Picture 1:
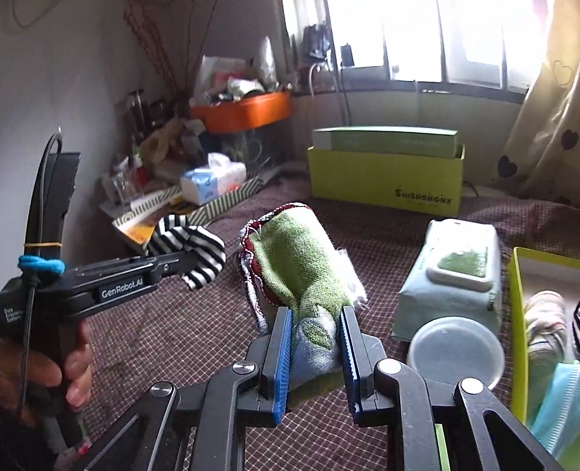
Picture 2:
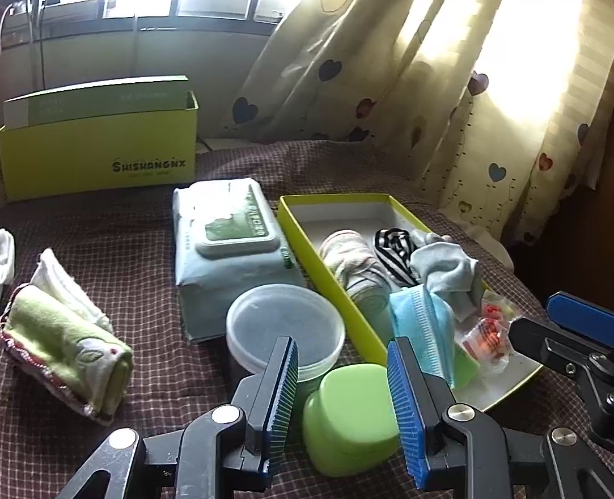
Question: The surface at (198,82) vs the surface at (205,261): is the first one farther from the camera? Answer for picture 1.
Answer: yes

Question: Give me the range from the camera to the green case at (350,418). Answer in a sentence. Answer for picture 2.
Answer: The distance from the camera to the green case at (350,418) is 16.1 centimetres.

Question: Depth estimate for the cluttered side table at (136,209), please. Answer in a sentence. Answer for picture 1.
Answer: The z-distance from the camera to the cluttered side table at (136,209) is 62.8 centimetres.

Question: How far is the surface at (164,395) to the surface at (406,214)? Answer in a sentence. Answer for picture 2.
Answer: Going straight from the surface at (164,395) to the surface at (406,214) covers 33.4 centimetres.

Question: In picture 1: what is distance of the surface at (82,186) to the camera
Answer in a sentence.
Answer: The distance from the camera to the surface at (82,186) is 86.5 centimetres.

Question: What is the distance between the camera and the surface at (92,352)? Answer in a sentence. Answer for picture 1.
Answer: The picture puts the surface at (92,352) at a depth of 26.7 centimetres.

